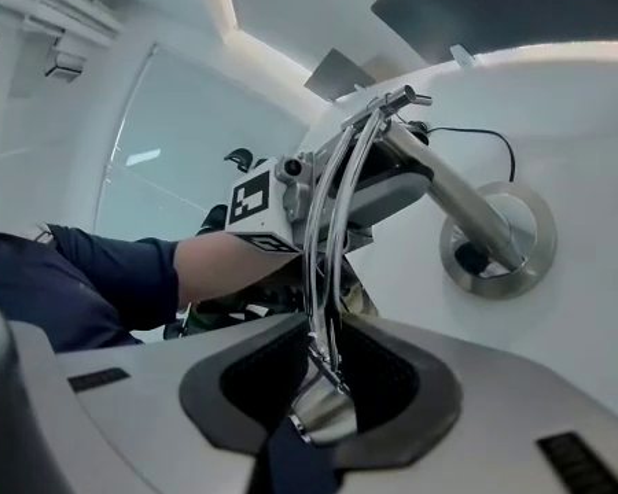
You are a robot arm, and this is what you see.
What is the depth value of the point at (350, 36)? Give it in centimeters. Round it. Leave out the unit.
68
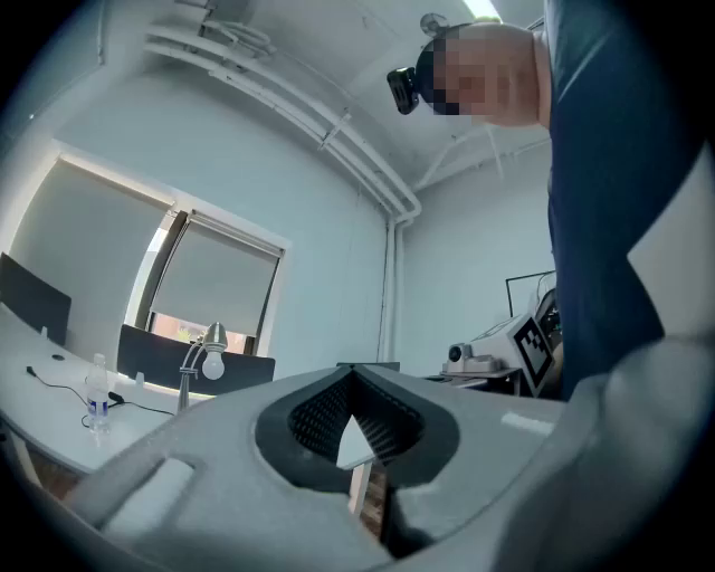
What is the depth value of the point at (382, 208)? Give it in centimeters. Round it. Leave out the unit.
206
